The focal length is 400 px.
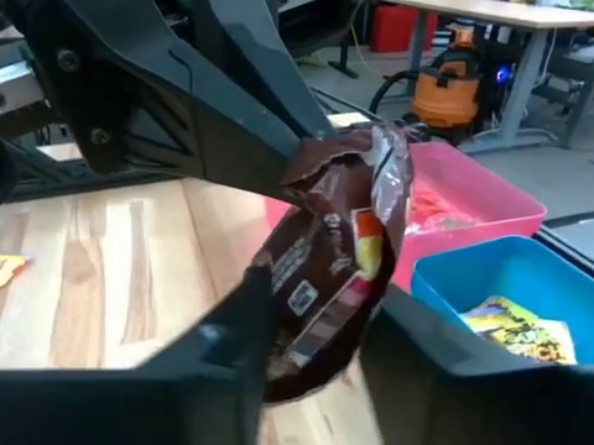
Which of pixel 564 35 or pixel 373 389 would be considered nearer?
pixel 373 389

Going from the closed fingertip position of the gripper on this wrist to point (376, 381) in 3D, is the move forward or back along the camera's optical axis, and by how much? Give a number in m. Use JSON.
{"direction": "back", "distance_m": 0.021}

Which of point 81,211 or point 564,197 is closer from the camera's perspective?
point 81,211

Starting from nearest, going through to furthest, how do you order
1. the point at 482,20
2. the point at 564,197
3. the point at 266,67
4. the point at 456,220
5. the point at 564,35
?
the point at 266,67 → the point at 456,220 → the point at 564,197 → the point at 482,20 → the point at 564,35

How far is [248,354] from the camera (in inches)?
2.50

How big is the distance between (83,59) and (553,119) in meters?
3.741

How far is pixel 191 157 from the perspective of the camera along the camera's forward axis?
110 mm

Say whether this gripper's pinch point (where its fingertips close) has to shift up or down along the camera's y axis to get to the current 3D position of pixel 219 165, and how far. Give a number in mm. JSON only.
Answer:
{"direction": "up", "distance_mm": 33}

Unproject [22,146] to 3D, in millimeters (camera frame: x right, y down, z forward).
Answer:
(-345, -96, 490)

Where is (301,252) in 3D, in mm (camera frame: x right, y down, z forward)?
(1, 7, 92)

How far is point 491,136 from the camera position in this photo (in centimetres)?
293.4

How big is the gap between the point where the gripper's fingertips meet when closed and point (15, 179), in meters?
0.103

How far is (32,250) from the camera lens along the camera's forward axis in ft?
1.386

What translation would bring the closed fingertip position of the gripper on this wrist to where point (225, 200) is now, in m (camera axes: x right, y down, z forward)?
(-0.099, -0.046, 0.414)

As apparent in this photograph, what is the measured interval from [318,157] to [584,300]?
327 millimetres

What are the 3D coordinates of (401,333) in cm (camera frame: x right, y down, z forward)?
(1.9, 2.0, 7.5)

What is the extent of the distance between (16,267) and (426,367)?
0.447 metres

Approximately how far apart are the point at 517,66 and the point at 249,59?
3.272 meters

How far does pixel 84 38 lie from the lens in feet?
0.313

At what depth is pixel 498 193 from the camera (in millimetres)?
457

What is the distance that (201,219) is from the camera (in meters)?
0.484

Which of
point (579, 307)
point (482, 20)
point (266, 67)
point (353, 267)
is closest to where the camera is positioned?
point (353, 267)

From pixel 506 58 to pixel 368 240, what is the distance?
3343 mm

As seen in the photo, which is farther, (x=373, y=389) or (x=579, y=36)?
(x=579, y=36)

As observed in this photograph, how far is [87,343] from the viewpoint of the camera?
324 mm

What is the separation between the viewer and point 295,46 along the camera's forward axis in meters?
0.175

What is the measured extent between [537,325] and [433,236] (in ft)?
0.350
